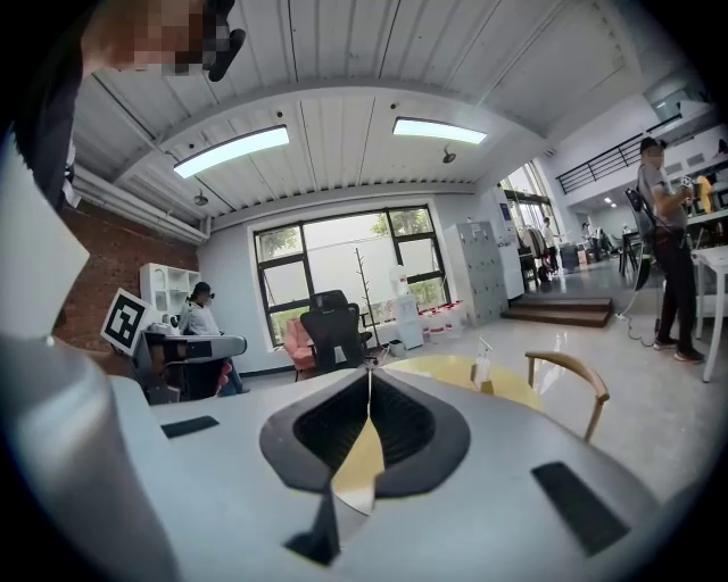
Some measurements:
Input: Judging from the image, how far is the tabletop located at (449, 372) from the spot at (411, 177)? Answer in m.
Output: 3.39
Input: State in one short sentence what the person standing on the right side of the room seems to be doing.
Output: They seem to be working with equipment held in front of them at a white table.
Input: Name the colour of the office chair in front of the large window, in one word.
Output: Black
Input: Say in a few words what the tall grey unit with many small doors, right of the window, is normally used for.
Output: Storing belongings
